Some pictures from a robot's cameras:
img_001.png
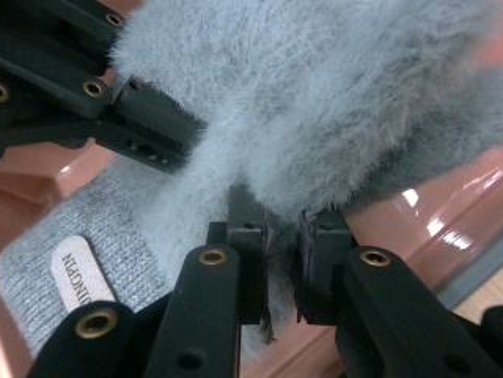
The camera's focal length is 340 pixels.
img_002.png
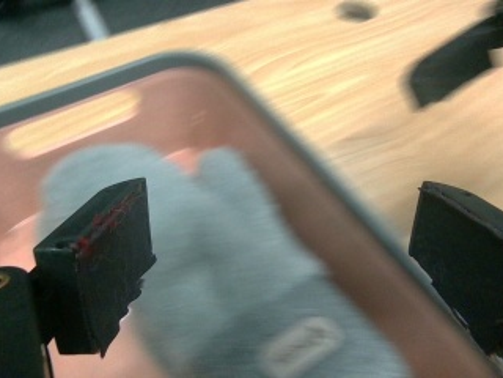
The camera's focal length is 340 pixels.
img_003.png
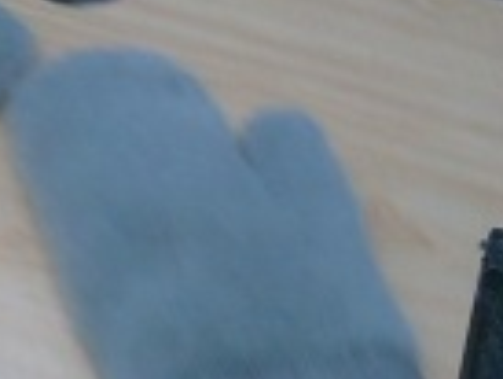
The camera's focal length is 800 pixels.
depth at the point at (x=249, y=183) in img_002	214 millimetres
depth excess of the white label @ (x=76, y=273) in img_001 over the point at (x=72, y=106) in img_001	23 millimetres
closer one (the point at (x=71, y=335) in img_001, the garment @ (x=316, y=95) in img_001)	the point at (x=71, y=335) in img_001
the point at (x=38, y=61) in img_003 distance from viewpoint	347 millimetres
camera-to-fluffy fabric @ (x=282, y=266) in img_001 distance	90 millimetres
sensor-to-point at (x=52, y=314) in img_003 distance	251 millimetres
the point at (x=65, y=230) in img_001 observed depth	122 millimetres
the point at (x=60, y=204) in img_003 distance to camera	254 millimetres
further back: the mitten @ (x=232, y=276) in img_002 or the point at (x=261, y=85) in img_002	the point at (x=261, y=85) in img_002
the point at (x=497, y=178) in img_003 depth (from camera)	340 millimetres
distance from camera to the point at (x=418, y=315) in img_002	157 millimetres
